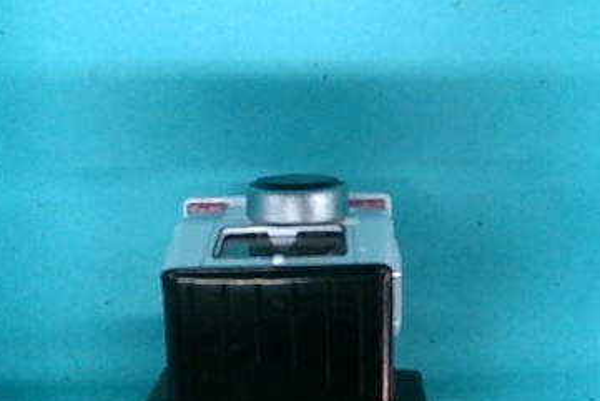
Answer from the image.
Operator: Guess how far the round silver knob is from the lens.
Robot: 13.4 cm
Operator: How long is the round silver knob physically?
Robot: 2.1 cm
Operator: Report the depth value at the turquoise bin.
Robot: 18.8 cm
